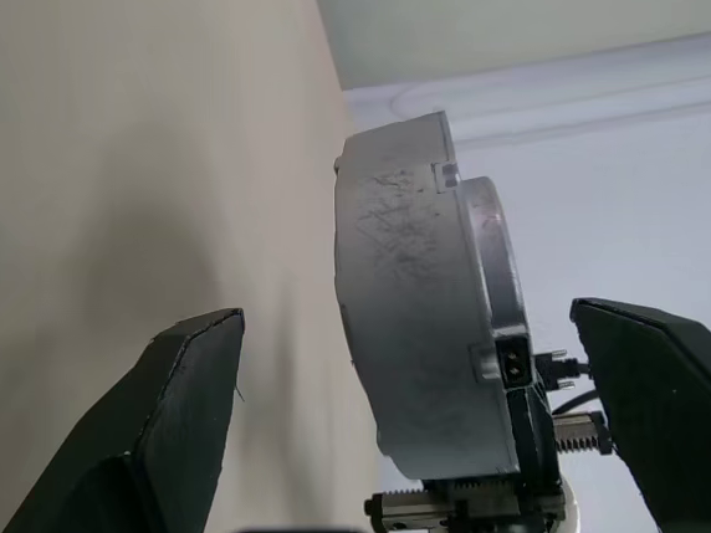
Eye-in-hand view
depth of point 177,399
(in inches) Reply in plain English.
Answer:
Point 177,399 is at a depth of 2.8 inches.
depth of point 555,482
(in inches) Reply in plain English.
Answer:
Point 555,482 is at a depth of 7.4 inches.
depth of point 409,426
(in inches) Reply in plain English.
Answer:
Point 409,426 is at a depth of 4.6 inches.
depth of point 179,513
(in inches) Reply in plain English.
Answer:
Point 179,513 is at a depth of 2.7 inches.
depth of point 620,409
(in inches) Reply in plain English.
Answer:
Point 620,409 is at a depth of 3.5 inches.
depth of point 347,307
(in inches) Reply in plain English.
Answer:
Point 347,307 is at a depth of 4.1 inches.
